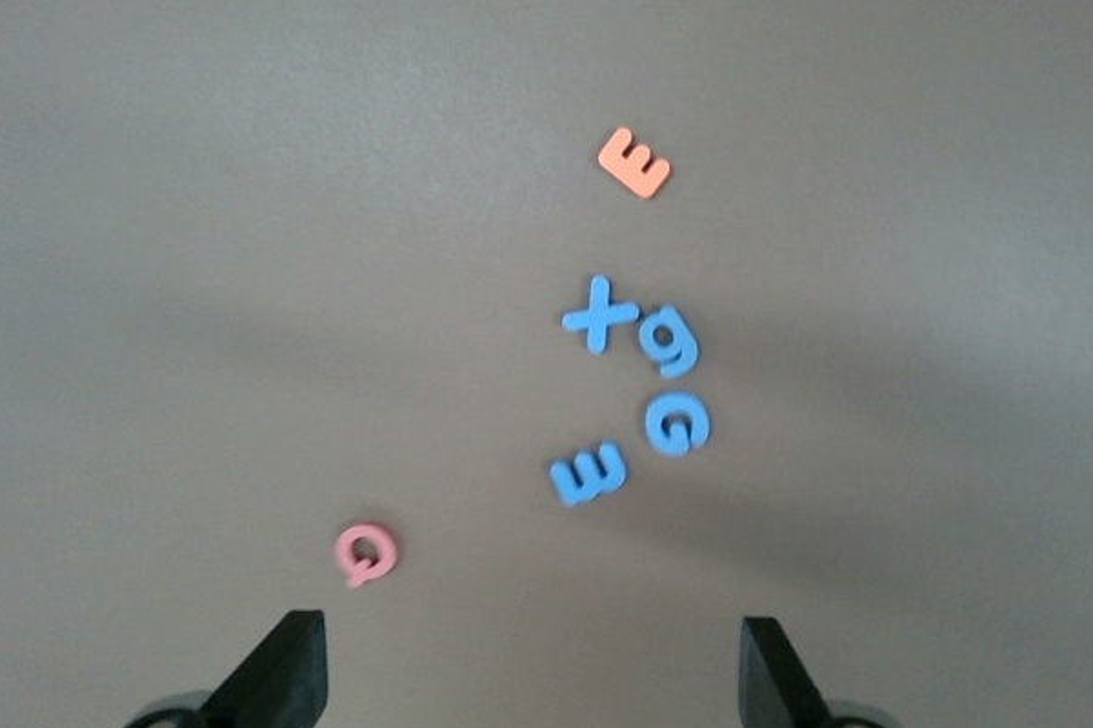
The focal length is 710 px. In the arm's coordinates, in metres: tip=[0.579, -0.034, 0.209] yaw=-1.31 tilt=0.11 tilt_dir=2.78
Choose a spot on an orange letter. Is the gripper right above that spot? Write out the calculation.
Orange letter: at (642, 175)
Spot straight below the gripper: (585, 428)
Error right in the picture ~ 0.031 m
Error up in the picture ~ 0.126 m
Picture right, in the arm's axes = (cos(yaw), sin(yaw)) = (cos(-1.31), sin(-1.31)) = (0.258, -0.966)
Picture up, in the arm's axes = (-sin(yaw), cos(yaw)) = (0.966, 0.258)
Move = error right * picture right + error up * picture up = 0.031 * (0.258, -0.966) + 0.126 * (0.966, 0.258) = (0.130, 0.003) m
New position = tip + move = (0.579, -0.034) + (0.130, 0.003) = (0.709, -0.031) m
Length of the move = sqrt(0.130**2 + 0.003**2) = 0.130 m
Lined up (within 0.02 m)? 0.130 >= 0.02, so no
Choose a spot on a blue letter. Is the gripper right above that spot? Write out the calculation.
Blue letter: at (675, 419)
Spot straight below the gripper: (585, 428)
Error right in the picture ~ 0.047 m
Error up in the picture ~ 0.005 m
Picture right, in the arm's axes = (cos(yaw), sin(yaw)) = (cos(-1.31), sin(-1.31)) = (0.258, -0.966)
Picture up, in the arm's axes = (-sin(yaw), cos(yaw)) = (0.966, 0.258)
Move = error right * picture right + error up * picture up = 0.047 * (0.258, -0.966) + 0.005 * (0.966, 0.258) = (0.017, -0.044) m
New position = tip + move = (0.579, -0.034) + (0.017, -0.044) = (0.596, -0.078) m
Length of the move = sqrt(0.017**2 + (-0.044)**2) = 0.047 m
Lined up (within 0.02 m)? 0.047 >= 0.02, so no
